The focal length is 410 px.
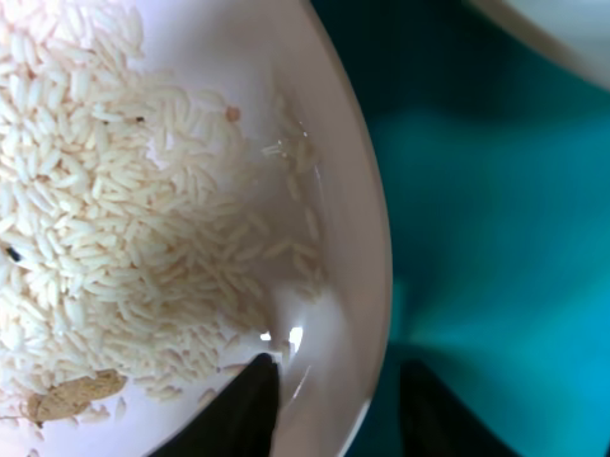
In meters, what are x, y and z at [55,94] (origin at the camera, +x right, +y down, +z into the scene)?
(-0.049, -0.026, 0.085)

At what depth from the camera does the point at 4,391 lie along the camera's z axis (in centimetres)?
11.3

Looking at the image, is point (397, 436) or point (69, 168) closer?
point (69, 168)

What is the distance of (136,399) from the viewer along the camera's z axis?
0.112m

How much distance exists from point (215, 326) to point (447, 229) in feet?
0.198

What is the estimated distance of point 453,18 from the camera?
0.261ft

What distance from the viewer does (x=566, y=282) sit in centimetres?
9.5

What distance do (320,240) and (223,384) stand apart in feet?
0.155

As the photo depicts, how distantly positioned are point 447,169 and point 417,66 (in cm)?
2.3

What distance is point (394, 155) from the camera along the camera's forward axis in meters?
0.090

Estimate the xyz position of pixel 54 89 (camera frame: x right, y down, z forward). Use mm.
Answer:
(-49, -27, 85)

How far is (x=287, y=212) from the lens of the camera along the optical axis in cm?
9.2

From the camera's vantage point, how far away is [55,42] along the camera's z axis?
0.084 m

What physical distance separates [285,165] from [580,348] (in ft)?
0.291

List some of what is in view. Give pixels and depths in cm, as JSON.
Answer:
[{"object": "white rice", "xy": [71, 191], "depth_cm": 9.0}, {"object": "teal tray", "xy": [530, 255], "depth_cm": 9.4}, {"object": "large white plate", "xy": [343, 191], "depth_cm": 9.0}]

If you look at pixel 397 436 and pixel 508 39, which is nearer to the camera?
pixel 508 39

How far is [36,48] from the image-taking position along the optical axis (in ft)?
0.276
